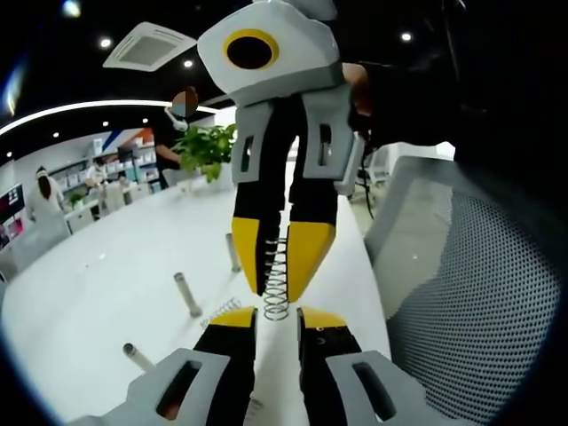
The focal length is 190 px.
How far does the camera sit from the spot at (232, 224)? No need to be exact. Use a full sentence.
The estimated depth of the spot at (232, 224) from the camera is 4 inches.

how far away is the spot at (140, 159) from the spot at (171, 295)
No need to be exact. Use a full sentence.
The distance from the spot at (171, 295) to the spot at (140, 159) is 194 inches.

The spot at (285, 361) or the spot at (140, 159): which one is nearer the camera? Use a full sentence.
Comparing how far the spot at (285, 361) and the spot at (140, 159) are from the camera, the nearer is the spot at (285, 361).

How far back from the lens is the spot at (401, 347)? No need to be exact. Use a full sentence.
The distance from the camera to the spot at (401, 347) is 5 inches.

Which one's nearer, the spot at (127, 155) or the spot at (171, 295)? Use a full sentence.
Of the spot at (127, 155) and the spot at (171, 295), the lower depth value goes to the spot at (171, 295).

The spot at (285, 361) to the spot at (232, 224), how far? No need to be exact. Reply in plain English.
Straight-line distance, the spot at (285, 361) to the spot at (232, 224): 5 inches.

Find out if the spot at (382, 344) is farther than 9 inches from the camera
No

